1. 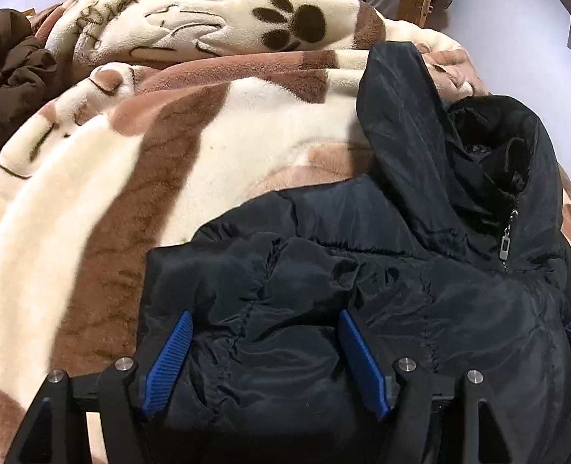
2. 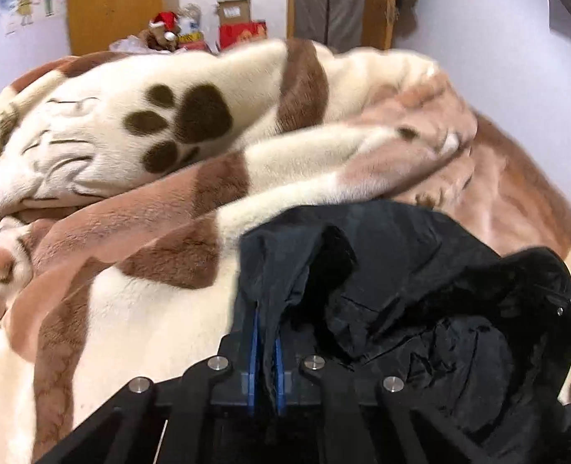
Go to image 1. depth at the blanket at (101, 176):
17.8 cm
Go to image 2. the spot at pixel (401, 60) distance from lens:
40.7 cm
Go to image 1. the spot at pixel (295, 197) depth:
15.0 cm
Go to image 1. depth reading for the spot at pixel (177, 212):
16.9 cm
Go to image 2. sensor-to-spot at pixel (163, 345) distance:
17.6 cm
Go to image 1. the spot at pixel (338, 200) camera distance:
15.3 cm
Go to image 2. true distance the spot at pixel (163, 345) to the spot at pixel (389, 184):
29.0 cm
